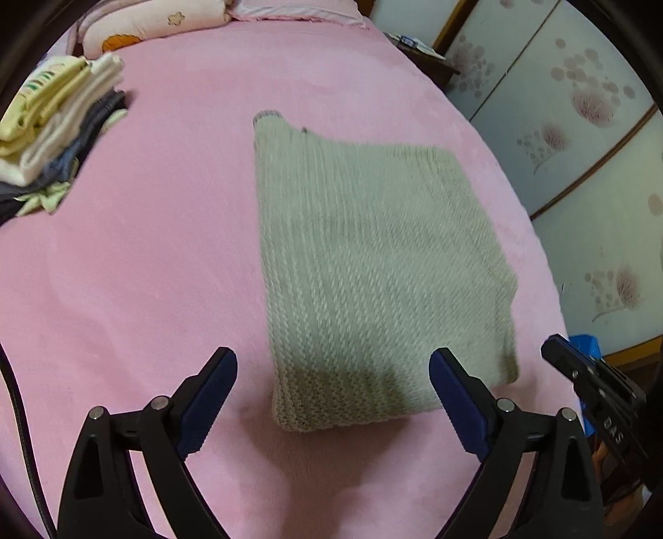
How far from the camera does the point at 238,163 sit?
26.1 centimetres

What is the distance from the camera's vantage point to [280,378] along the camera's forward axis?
6.66 inches

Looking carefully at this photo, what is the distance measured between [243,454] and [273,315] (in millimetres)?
113

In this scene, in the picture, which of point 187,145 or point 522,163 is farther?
point 522,163

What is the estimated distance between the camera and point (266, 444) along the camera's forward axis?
0.163 m

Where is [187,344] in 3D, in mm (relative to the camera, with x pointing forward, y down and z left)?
(177, 50, 113)

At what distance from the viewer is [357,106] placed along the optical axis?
37.9 cm

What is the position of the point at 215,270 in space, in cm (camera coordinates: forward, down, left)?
(20.7, -0.9, 9.9)

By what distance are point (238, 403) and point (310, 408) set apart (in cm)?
5.7

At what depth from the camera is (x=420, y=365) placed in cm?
19.3

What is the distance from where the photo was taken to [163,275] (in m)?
0.191

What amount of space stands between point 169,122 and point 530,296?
0.604m

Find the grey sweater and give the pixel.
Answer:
(373, 265)

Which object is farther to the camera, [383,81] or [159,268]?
[383,81]

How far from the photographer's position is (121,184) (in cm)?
21.9

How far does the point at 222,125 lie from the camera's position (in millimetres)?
287

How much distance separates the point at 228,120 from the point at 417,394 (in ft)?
1.320

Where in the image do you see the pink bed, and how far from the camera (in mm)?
(145, 270), 188 mm

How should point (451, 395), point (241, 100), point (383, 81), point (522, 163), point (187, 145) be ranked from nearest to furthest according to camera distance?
point (451, 395) < point (187, 145) < point (241, 100) < point (383, 81) < point (522, 163)
